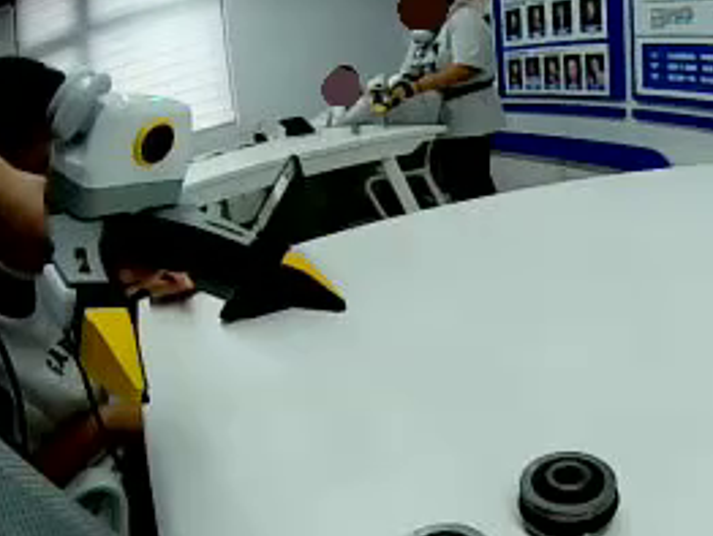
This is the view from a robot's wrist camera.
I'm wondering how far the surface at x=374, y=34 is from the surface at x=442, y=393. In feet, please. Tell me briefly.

Somewhere around 14.6 feet.

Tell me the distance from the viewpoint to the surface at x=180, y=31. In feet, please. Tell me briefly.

The camera is 13.0 feet from the surface at x=180, y=31.

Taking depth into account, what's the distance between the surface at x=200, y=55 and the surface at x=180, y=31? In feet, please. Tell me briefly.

I'd say 0.9 feet.

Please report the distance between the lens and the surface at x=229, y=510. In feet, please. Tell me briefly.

Estimated at 0.9 feet.

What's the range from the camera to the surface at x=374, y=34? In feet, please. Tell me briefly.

That's 14.2 feet.

